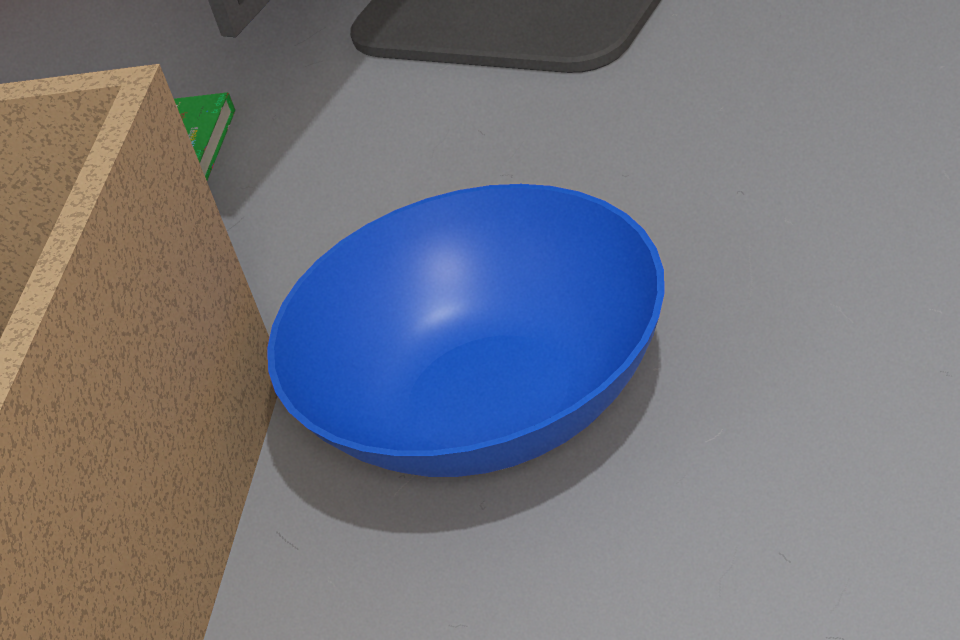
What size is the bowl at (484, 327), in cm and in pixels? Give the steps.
True size ≈ 16.5 cm
Endpoints: (278, 396), (662, 268)
Apparent size = √((662 − 278)² + (396 − 268)²) = 405 px
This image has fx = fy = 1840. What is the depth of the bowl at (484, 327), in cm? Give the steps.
Depth = focal length × true size / apparent size = 1840 × 16.5 / 405 = 75.0 cm
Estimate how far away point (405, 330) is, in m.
0.82
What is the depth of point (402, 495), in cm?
76.2
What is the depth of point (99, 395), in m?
0.66
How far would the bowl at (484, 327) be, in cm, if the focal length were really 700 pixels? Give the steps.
Depth = focal length × true size / apparent size = 700 × 16.5 / 405 = 28.5 cm
